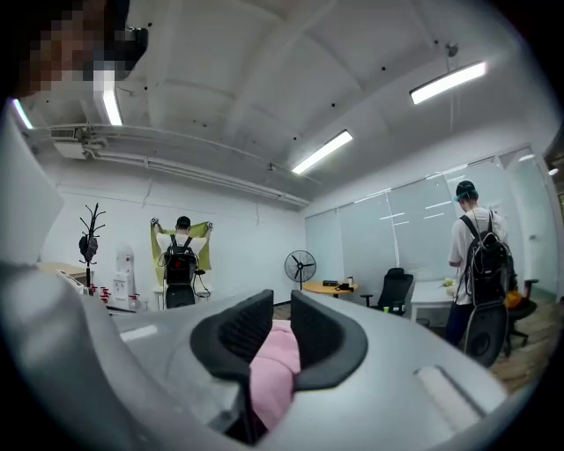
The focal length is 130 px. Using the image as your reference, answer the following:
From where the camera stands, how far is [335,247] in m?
2.979

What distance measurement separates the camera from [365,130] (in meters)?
2.249

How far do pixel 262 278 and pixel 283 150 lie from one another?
10.845ft

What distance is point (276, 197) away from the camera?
133.26 inches

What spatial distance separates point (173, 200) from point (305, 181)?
3617 mm

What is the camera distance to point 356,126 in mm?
2195

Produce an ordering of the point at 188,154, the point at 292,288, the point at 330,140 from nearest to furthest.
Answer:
the point at 330,140, the point at 188,154, the point at 292,288

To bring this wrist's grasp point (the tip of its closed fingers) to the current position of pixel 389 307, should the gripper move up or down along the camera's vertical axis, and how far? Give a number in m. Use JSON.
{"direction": "down", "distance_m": 1.113}

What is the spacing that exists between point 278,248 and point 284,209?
3.985 feet

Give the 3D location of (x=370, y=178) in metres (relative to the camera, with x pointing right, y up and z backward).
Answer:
(1.915, 1.004, -2.491)

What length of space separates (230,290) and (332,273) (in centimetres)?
235.4

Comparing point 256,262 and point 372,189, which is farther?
point 256,262

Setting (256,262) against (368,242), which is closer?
(368,242)

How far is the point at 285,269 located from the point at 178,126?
436.6 cm

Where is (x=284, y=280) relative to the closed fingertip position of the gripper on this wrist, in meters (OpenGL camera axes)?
(0.055, -1.465, -3.316)

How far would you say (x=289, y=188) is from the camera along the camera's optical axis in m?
4.034

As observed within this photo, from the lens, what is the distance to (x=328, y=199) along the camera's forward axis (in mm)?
3379

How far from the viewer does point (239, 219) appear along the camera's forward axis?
3.112 meters

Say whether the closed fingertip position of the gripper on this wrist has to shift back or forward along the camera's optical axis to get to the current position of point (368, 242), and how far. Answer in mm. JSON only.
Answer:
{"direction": "forward", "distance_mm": 2245}

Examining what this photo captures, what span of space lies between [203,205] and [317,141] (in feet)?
9.909

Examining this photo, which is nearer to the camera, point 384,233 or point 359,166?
point 384,233

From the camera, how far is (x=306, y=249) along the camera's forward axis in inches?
147.80

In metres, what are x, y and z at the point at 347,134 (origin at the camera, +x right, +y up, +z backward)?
(0.934, 1.293, -1.573)

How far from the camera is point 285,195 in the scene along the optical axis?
10.918 feet

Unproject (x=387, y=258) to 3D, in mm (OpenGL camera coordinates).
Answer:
(1908, -621, -2008)

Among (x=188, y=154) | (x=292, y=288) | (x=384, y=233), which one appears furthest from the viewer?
(x=292, y=288)

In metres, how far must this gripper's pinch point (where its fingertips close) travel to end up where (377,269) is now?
2.808
